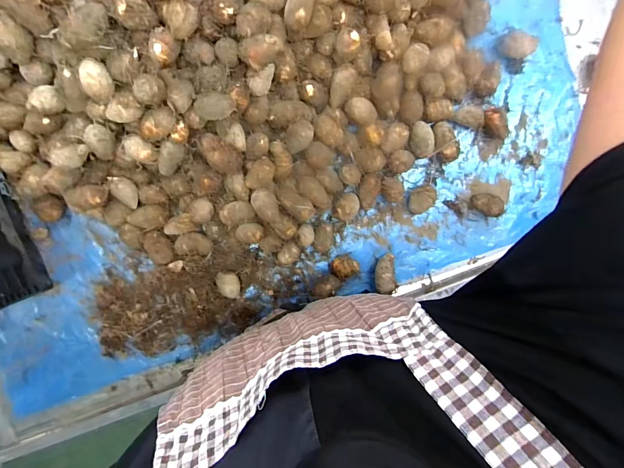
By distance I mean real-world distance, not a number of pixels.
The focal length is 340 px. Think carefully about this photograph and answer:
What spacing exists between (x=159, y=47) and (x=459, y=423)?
484mm

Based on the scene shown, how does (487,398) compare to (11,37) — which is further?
(11,37)

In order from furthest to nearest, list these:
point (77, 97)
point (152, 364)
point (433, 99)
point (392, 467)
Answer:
point (152, 364) → point (433, 99) → point (77, 97) → point (392, 467)

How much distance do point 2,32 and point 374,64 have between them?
0.488 meters

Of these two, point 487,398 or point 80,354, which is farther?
point 80,354

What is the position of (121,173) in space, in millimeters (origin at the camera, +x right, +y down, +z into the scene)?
(-301, -96, 539)

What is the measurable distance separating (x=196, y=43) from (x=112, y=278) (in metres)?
0.398

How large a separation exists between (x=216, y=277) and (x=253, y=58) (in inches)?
13.34

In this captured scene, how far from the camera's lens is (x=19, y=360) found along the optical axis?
594 millimetres

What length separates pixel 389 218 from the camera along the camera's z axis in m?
0.597

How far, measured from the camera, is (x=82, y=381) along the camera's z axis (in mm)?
598

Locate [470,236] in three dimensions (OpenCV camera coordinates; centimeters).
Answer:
(27.7, 0.4, 59.6)

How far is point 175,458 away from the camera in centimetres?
22.8

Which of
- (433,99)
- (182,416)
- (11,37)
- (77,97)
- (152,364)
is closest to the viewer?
(182,416)

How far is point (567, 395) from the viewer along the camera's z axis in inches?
6.35

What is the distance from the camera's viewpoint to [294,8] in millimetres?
436

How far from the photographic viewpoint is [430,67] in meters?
0.534

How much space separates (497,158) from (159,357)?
0.682 meters

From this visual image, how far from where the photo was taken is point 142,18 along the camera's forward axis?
1.346 feet

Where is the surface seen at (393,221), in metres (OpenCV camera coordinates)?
(0.144, -0.022, 0.598)

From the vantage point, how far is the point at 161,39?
1.381 feet

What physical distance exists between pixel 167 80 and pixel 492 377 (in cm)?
49.4

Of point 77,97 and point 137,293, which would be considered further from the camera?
point 137,293
